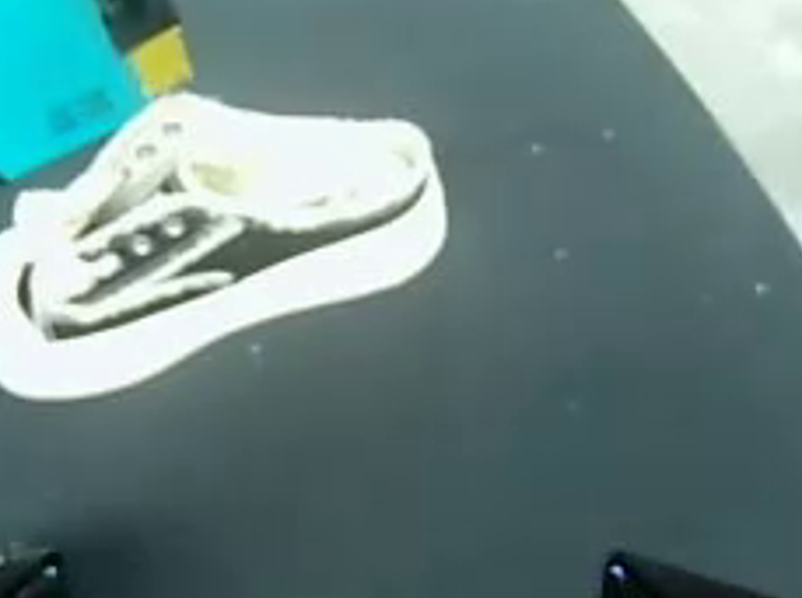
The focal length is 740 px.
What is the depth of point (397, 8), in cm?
50.9
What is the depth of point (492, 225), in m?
0.37
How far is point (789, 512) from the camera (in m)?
0.25
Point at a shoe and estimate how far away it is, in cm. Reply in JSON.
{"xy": [218, 218], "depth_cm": 31.0}
